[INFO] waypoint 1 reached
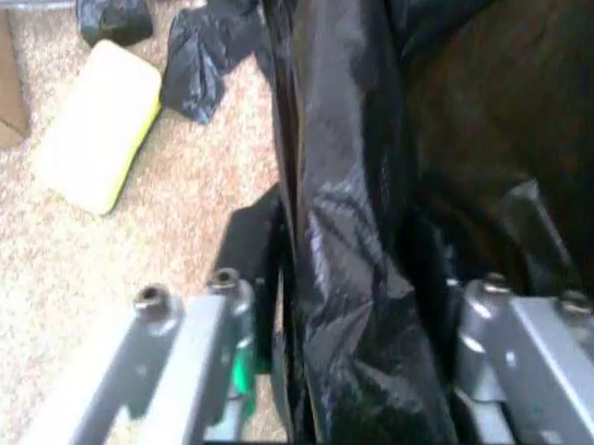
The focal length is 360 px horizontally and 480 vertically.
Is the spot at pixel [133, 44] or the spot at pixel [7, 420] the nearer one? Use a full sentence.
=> Of the spot at pixel [133, 44] and the spot at pixel [7, 420], the one in front from the camera's view is the spot at pixel [7, 420].
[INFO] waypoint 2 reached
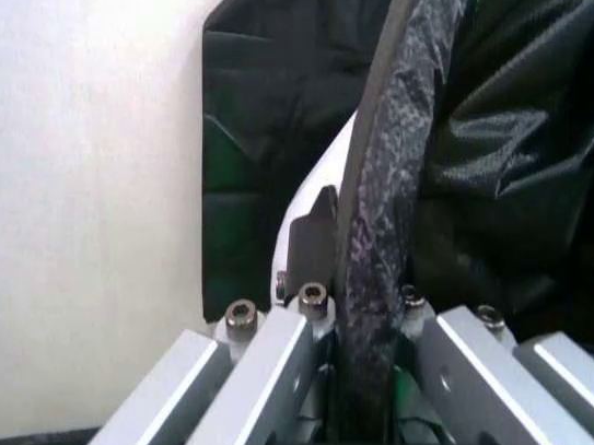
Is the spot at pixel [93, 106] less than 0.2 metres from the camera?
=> no
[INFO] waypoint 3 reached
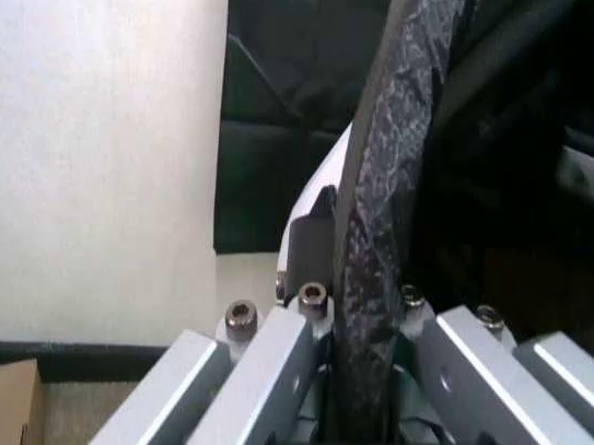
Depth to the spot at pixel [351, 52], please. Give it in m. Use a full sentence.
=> The range from the camera to the spot at pixel [351, 52] is 0.347 metres.
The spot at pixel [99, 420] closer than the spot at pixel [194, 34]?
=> no
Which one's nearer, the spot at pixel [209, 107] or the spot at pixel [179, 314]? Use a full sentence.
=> Of the two, the spot at pixel [209, 107] and the spot at pixel [179, 314], the one nearest the camera is the spot at pixel [209, 107].
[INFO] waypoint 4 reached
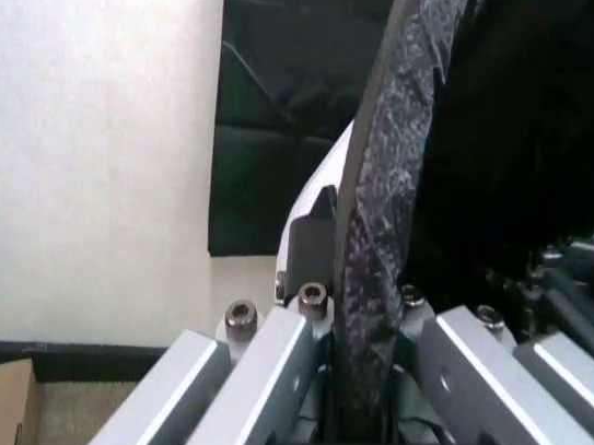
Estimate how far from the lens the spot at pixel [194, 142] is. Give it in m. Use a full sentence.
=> The spot at pixel [194, 142] is at a depth of 0.389 metres.
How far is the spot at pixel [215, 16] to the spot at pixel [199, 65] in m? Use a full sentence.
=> The actual distance between the spot at pixel [215, 16] and the spot at pixel [199, 65] is close to 0.040 metres.
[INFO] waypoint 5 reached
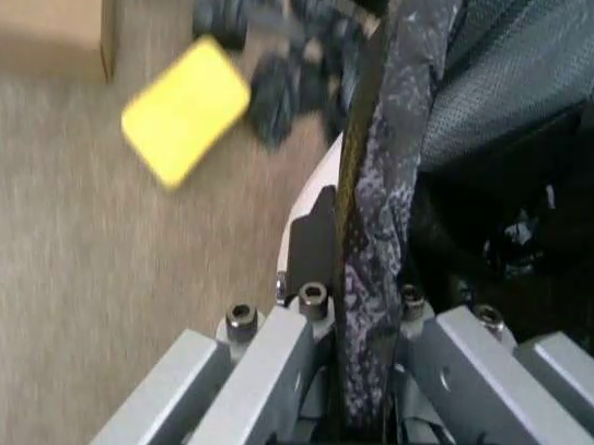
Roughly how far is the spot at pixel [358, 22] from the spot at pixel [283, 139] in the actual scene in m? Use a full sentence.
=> Taking depth into account, the spot at pixel [358, 22] and the spot at pixel [283, 139] are 0.165 metres apart.
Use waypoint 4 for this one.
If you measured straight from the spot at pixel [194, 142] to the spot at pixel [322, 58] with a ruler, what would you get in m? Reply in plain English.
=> Straight-line distance, the spot at pixel [194, 142] to the spot at pixel [322, 58]: 0.153 metres.
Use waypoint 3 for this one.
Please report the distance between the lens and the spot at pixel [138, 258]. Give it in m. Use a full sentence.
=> Seen from the camera, the spot at pixel [138, 258] lies at a depth of 0.436 metres.
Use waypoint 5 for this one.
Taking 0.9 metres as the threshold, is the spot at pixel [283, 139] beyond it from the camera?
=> no
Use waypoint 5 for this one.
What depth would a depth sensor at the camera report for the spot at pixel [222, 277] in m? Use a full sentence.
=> Seen from the camera, the spot at pixel [222, 277] lies at a depth of 0.353 metres.
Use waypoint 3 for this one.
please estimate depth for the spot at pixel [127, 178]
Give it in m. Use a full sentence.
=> The range from the camera to the spot at pixel [127, 178] is 0.391 metres.
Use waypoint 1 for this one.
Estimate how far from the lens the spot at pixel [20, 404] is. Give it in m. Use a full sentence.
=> From the lens, the spot at pixel [20, 404] is about 0.309 metres away.
